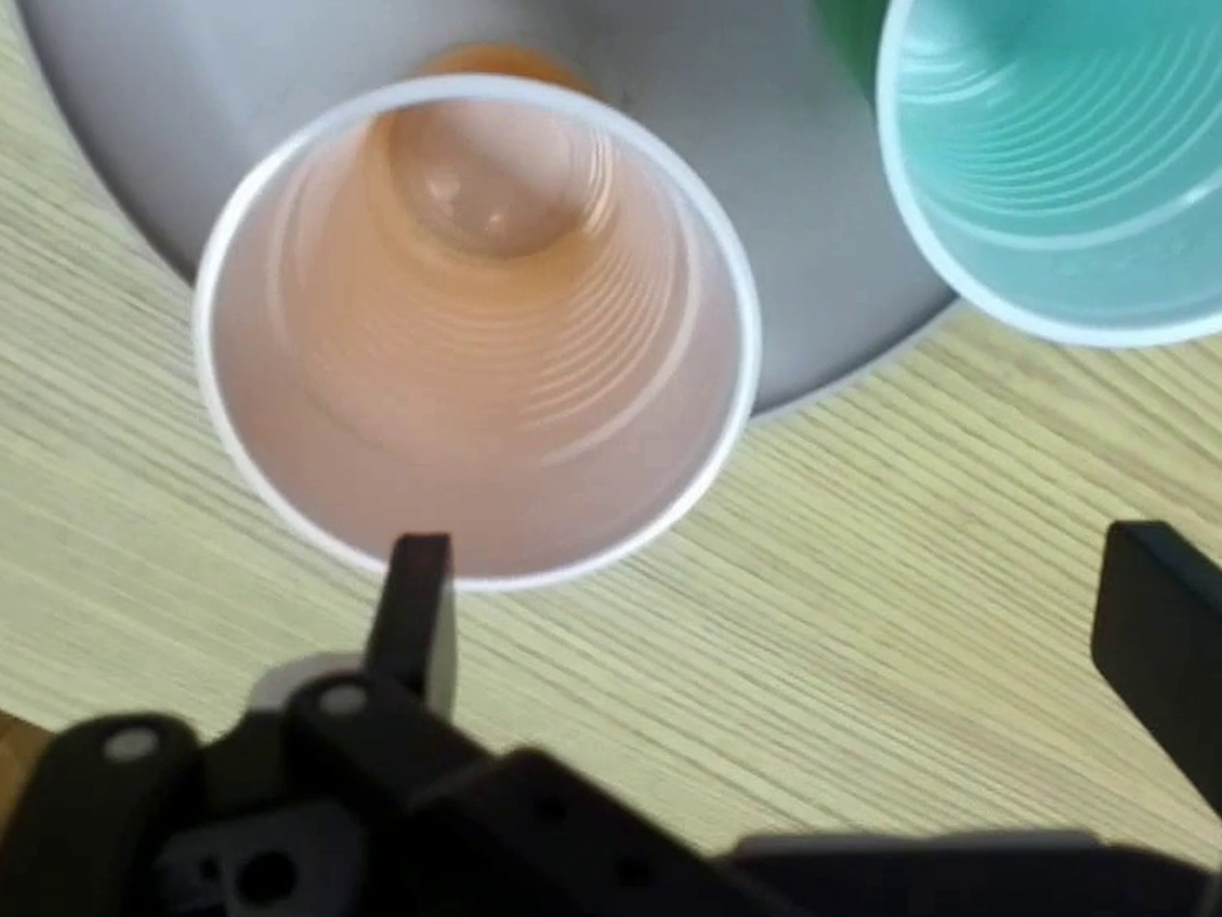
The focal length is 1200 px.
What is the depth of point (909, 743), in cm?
39.8
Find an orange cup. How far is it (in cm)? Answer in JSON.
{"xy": [483, 357], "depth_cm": 26.8}
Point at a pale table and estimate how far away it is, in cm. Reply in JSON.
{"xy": [836, 651], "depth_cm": 38.0}
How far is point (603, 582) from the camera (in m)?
0.366
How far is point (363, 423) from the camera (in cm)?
22.7
